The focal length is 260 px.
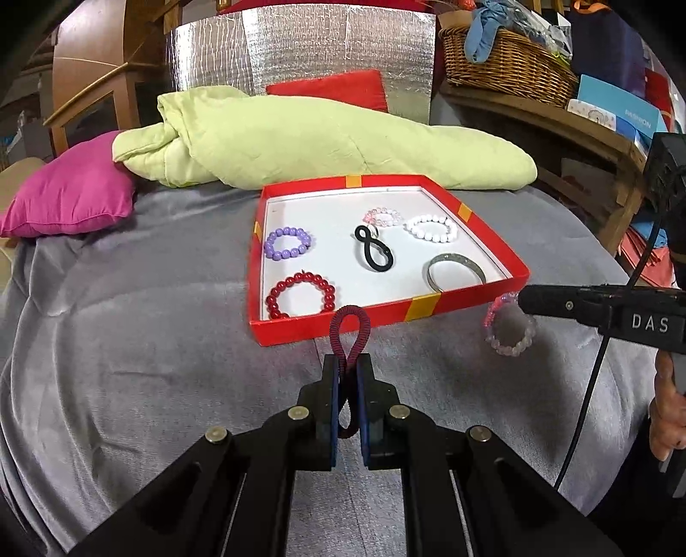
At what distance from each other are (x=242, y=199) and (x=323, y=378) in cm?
41.9

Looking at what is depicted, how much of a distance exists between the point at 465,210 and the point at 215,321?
32.7 centimetres

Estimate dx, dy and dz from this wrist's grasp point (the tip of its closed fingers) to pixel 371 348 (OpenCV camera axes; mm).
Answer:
(22, 7, 68)

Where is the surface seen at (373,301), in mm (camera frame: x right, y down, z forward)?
(27, 6, 231)

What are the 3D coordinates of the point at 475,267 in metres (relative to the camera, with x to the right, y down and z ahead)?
(0.141, -0.029, 0.253)

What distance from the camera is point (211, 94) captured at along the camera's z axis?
373mm

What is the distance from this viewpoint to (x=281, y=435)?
69mm

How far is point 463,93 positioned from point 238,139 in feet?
2.67

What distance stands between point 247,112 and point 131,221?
311 mm

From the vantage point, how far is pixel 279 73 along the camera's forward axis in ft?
2.20

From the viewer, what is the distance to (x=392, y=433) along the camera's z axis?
0.07 metres

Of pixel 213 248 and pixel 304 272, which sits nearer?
pixel 304 272

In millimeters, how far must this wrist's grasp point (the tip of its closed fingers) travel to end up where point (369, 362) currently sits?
23

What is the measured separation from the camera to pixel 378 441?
72 millimetres

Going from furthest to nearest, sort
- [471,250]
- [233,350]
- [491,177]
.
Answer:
[491,177] → [471,250] → [233,350]

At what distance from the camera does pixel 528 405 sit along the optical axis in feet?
0.51

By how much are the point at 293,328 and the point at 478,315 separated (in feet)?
0.54

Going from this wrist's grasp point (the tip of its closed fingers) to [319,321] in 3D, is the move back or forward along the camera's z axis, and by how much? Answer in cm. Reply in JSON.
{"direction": "forward", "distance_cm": 6.3}

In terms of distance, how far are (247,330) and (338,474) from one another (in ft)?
0.45

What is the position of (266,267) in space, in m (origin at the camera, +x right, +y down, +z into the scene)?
(-0.080, -0.029, 0.268)

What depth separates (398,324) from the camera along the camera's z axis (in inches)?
8.51

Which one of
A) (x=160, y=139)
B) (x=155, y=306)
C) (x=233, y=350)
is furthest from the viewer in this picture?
(x=160, y=139)

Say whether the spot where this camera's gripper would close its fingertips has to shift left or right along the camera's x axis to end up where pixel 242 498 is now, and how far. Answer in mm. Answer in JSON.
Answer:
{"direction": "left", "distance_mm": 23}

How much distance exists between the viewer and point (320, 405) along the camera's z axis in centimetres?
8.6

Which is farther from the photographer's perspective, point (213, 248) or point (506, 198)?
point (506, 198)

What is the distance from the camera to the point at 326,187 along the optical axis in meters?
0.39

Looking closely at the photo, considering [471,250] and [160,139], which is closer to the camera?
[471,250]
